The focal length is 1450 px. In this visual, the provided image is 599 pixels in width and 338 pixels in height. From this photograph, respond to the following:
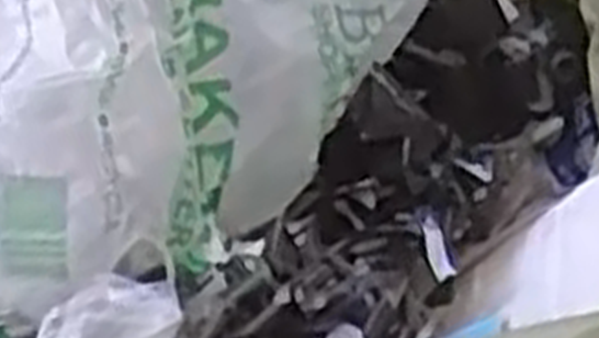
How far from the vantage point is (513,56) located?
79.1 cm

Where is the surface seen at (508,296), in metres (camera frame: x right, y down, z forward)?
(0.104, 0.064, 0.738)

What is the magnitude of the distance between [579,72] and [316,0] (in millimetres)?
163

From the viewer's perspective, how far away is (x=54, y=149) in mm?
721

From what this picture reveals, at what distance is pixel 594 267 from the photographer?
744mm

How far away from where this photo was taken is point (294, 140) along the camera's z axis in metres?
0.762

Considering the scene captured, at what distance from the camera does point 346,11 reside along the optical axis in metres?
0.756

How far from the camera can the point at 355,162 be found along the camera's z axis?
78.1 centimetres

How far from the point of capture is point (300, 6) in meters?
0.760

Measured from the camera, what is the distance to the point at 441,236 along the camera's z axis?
0.741 m

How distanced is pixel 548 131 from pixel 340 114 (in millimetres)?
128

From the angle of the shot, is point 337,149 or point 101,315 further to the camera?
point 337,149

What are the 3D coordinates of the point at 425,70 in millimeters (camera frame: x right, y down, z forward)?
(70, -55, 810)

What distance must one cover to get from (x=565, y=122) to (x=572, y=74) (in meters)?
0.027

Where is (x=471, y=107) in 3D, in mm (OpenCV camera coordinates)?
(95, -34, 812)

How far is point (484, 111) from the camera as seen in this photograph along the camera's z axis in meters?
0.813

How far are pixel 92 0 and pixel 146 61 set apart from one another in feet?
0.133

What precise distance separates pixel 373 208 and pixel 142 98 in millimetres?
145

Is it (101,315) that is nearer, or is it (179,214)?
(101,315)

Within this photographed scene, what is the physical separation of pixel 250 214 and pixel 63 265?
10.6 centimetres
